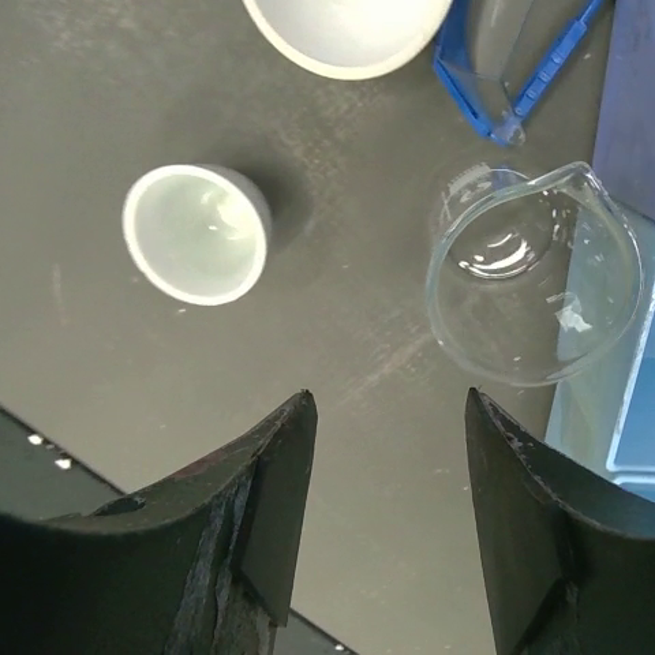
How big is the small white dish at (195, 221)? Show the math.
True size ≈ 4.7 cm
Edge pixels: (124, 235), (269, 235)
Apparent size = 269 - 124 = 145 px
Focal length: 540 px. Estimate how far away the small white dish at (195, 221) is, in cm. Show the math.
Distance = focal length * true size / apparent size = 540 * 4.7 / 145 = 17.5 cm
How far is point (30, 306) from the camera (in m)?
0.222
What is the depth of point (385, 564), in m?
0.286
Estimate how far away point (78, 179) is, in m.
0.199
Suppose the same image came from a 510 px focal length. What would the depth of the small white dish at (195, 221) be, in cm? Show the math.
Distance = focal length * true size / apparent size = 510 * 4.7 / 145 = 16.5 cm
